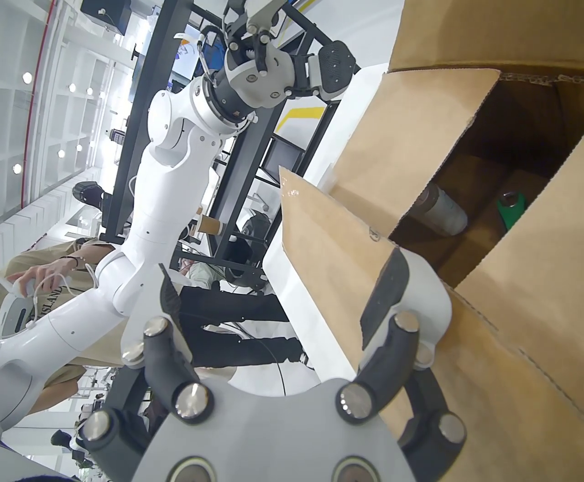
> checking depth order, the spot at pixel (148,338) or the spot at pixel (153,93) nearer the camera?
the spot at pixel (148,338)
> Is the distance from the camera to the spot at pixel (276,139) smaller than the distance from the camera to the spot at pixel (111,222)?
no
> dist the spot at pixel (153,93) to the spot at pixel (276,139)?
roughly 133.7cm
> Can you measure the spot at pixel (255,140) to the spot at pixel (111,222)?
roughly 49.4cm
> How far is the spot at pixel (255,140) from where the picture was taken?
roughly 69.8cm
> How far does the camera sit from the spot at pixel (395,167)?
roughly 19.6cm
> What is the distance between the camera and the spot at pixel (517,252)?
roughly 10.8cm
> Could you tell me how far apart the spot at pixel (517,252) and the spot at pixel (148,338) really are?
roughly 17.2cm
